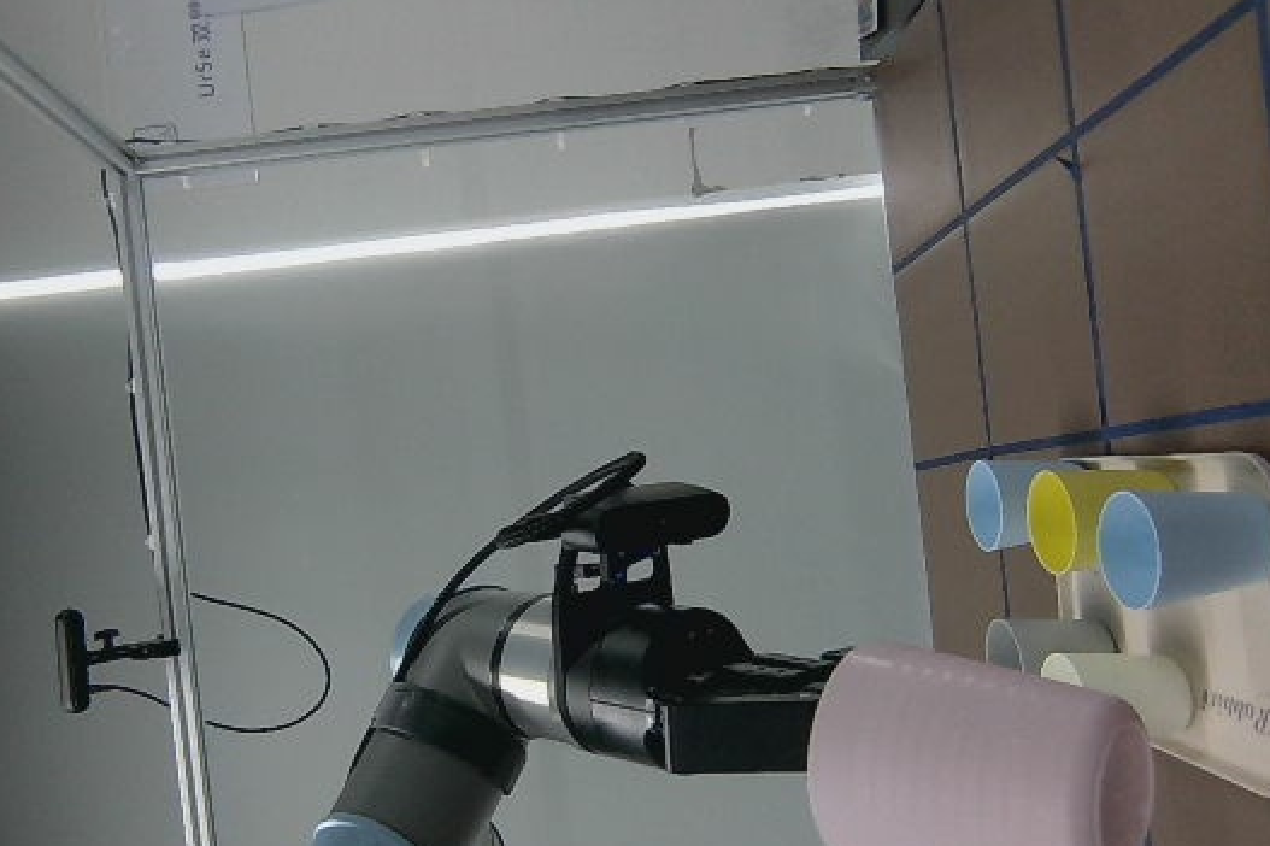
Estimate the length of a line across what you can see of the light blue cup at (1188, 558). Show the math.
Physical size ~ 6.6 cm
Edges: (1188, 492), (1188, 598)
Size in the image = 598 - 492 = 106 px
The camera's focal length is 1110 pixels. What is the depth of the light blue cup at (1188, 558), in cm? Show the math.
Depth = focal length * physical size / size in the image = 1110 * 6.6 / 106 = 69.1 cm
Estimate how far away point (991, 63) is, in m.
1.015
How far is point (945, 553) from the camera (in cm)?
129.2
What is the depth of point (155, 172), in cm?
133.7
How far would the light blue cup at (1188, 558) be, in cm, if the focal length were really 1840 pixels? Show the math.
Depth = focal length * physical size / size in the image = 1840 * 6.6 / 106 = 114.6 cm
